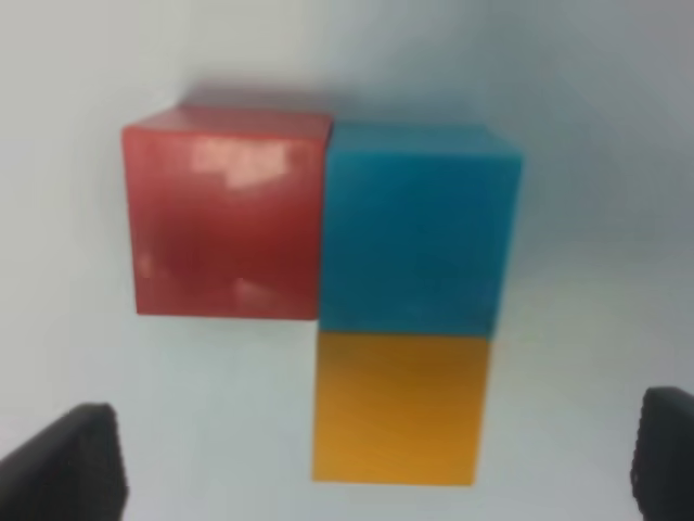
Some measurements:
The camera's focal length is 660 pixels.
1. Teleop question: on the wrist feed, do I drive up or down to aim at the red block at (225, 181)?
up
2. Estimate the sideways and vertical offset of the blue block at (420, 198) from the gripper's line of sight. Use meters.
right by 0.012 and up by 0.035
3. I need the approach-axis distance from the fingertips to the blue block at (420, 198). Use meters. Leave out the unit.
0.024
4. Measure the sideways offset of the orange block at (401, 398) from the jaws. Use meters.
right by 0.010
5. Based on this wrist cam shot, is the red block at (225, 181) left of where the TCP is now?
Yes.
